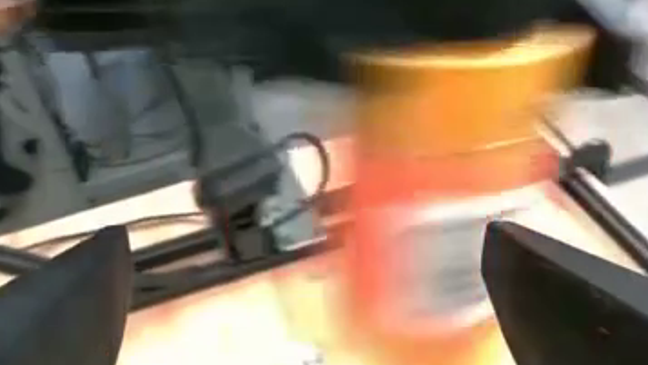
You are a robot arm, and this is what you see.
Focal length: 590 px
Operator: Could you estimate how far the spot at pixel <503, 313> is from the camera?
[1] 11.0 cm
[2] 5.9 cm
Robot: 1
Operator: Out of the spot at pixel <162, 246> and the spot at pixel <554, 26>, which is closer in?
[1] the spot at pixel <162, 246>
[2] the spot at pixel <554, 26>
Robot: 2
Operator: Camera distance of the jar near <460, 197>?
[1] 13.9 cm
[2] 9.7 cm
Robot: 1
